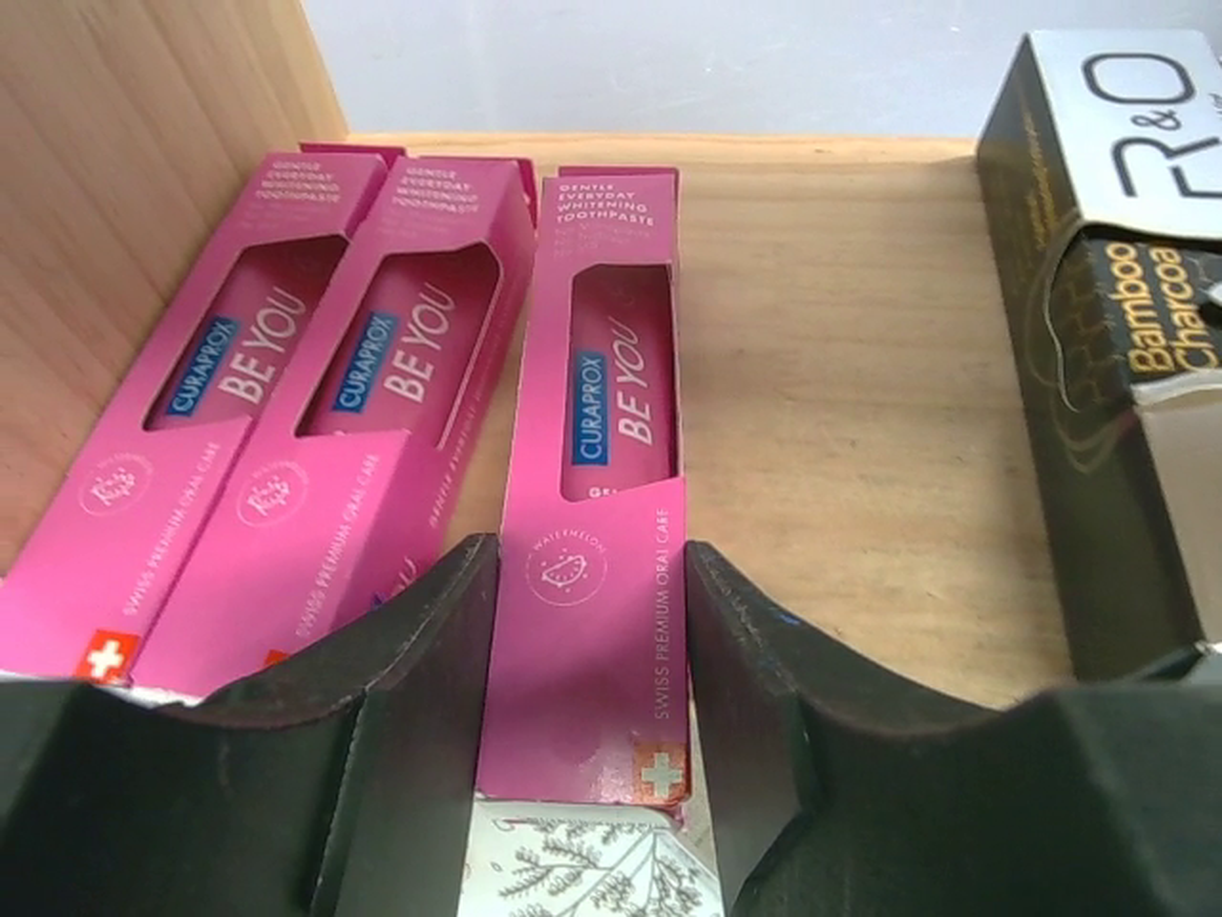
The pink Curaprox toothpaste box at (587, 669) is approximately 3.5 cm in width.
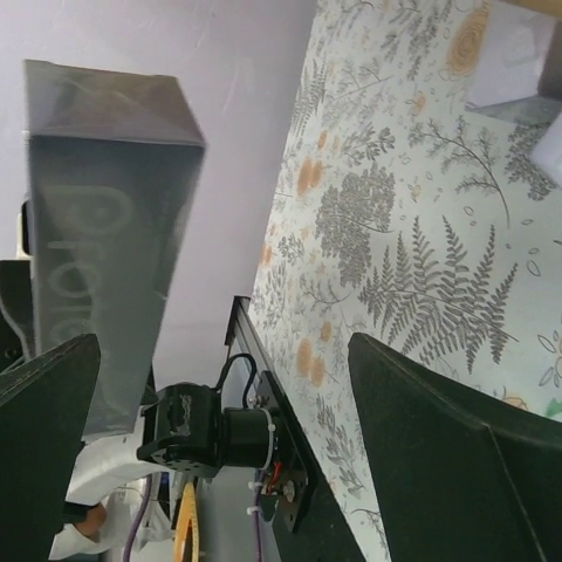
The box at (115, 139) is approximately 3.9 cm in width.
